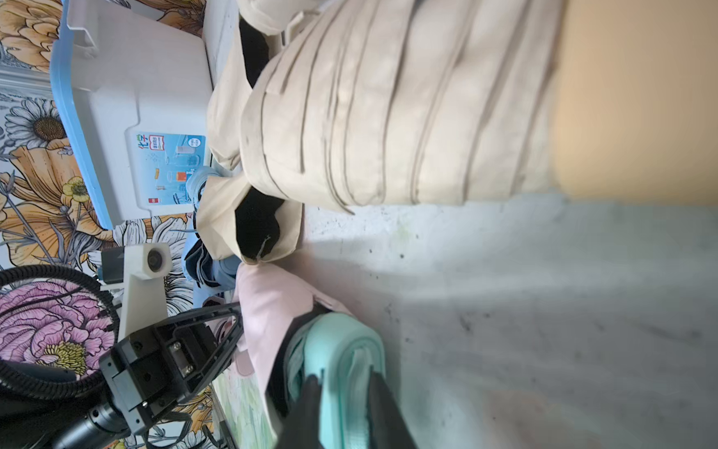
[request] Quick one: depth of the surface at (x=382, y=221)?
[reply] 12.7cm
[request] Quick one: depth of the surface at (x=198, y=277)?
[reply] 34.2cm
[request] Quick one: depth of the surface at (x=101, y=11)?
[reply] 37.1cm
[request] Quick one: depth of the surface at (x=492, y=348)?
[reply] 9.0cm
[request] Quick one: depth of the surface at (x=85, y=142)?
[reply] 36.0cm
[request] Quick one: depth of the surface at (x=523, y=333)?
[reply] 8.2cm
